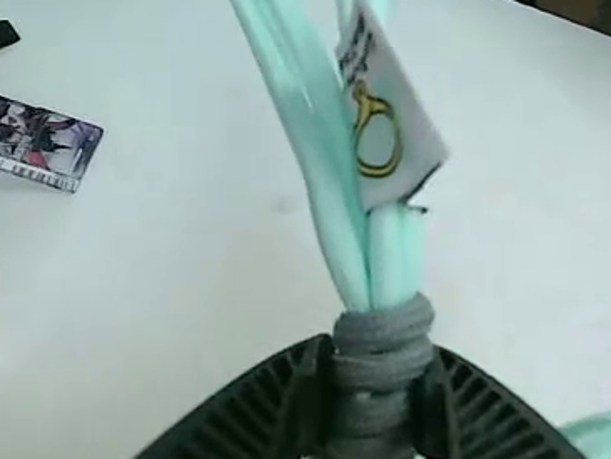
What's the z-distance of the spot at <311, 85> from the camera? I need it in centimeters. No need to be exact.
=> 14 cm
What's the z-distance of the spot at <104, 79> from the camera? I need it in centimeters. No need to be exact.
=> 51 cm
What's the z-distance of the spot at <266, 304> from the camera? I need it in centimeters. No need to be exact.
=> 40 cm
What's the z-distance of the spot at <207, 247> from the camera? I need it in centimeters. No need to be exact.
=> 43 cm
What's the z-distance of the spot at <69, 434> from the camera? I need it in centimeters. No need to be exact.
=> 39 cm
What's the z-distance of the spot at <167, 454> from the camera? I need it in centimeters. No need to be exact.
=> 10 cm
